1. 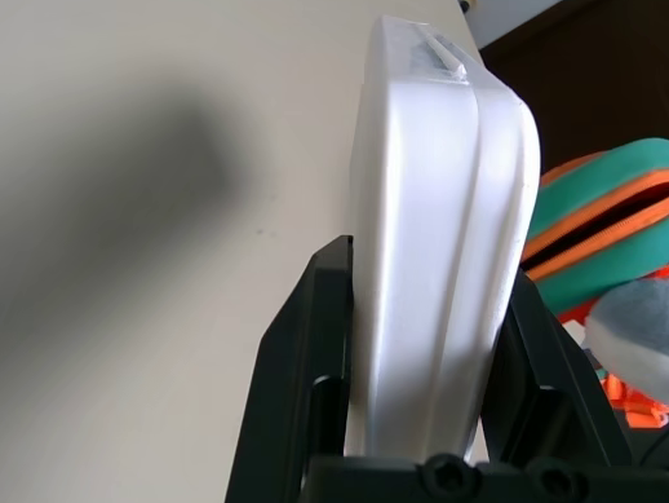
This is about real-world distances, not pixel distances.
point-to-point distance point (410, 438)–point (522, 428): 23 millimetres.
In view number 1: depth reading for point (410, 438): 99 millimetres.
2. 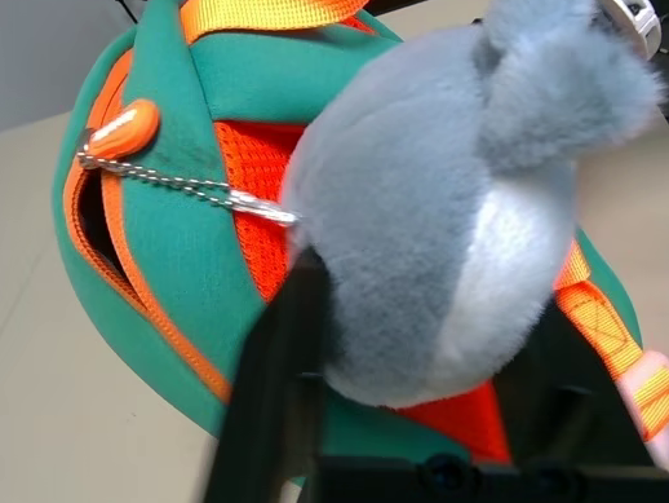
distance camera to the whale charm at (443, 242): 83 millimetres.
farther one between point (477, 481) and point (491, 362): Point (491, 362).
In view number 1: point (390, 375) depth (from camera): 93 millimetres.
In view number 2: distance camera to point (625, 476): 62 millimetres.
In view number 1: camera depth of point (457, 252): 84 millimetres.
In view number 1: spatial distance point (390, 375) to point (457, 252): 26 millimetres.
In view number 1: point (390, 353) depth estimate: 91 millimetres.
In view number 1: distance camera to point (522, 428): 85 millimetres.
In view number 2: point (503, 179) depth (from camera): 80 millimetres.
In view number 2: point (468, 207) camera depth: 81 millimetres.
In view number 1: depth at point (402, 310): 88 millimetres.
